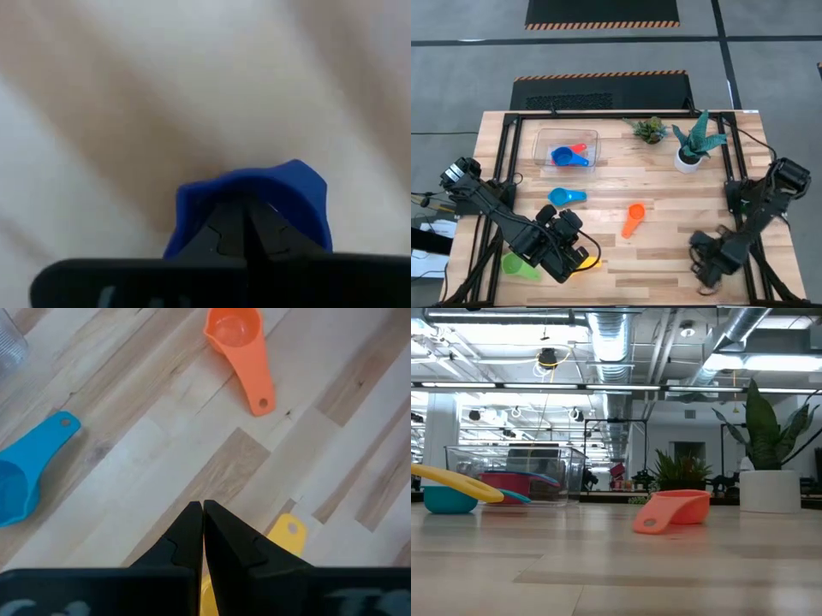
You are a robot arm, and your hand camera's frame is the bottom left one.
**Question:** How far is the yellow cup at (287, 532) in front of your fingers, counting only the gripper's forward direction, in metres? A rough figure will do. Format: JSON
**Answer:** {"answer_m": 0.12}

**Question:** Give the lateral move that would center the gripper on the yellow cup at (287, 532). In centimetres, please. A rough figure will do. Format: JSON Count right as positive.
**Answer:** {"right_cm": 9}

